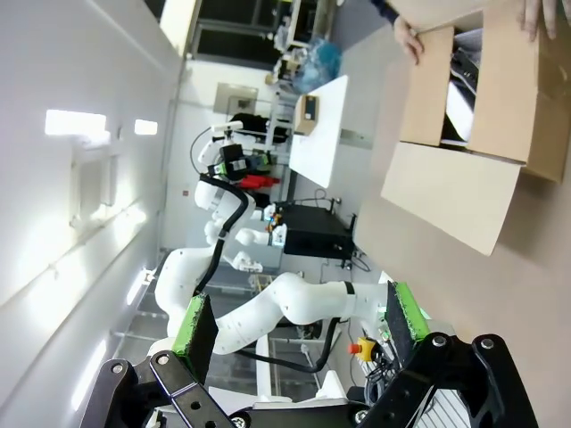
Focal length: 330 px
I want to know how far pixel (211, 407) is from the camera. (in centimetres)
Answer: approx. 7.7cm
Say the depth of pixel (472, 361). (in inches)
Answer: approx. 3.4in
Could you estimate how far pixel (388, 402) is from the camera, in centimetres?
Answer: approx. 7.3cm
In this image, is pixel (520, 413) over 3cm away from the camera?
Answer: yes
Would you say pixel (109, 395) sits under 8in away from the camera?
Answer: yes
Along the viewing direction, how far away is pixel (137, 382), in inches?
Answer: approx. 3.7in
